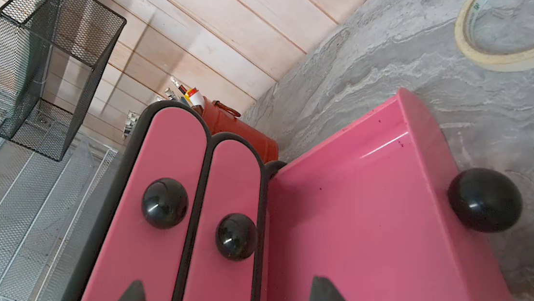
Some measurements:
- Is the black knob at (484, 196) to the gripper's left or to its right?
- right
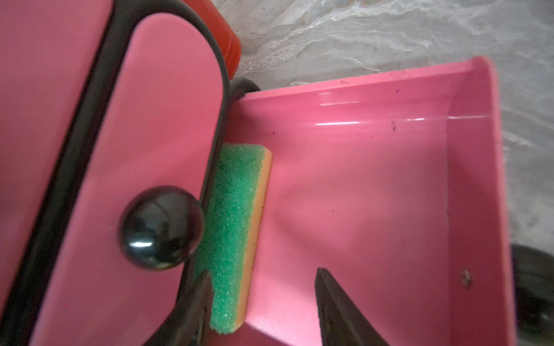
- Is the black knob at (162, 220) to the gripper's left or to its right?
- left
